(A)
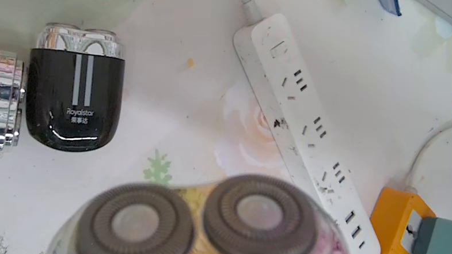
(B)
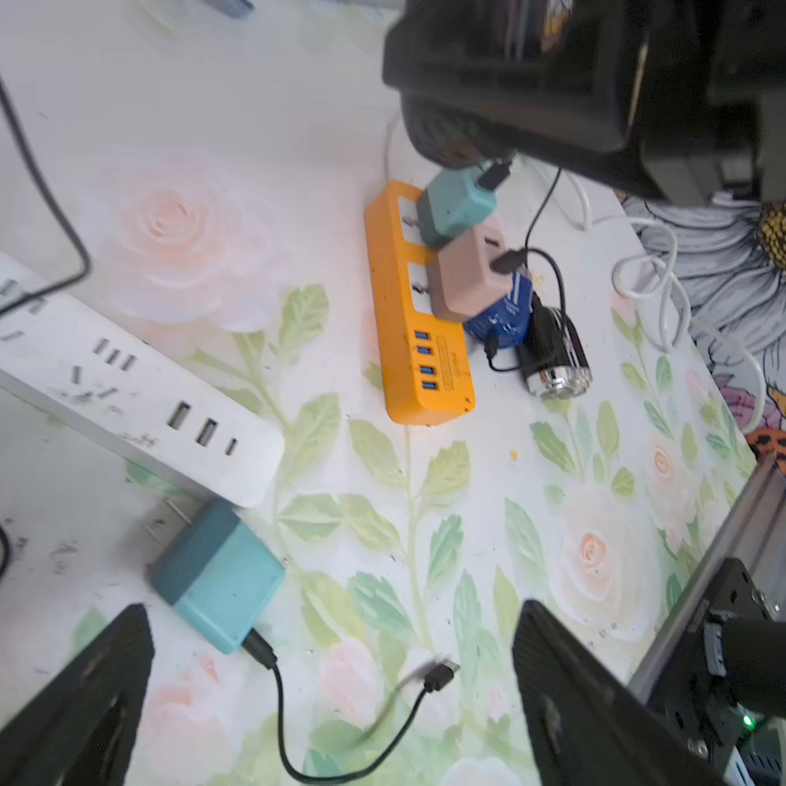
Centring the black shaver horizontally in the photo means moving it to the left.
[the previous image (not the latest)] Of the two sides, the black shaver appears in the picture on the left.
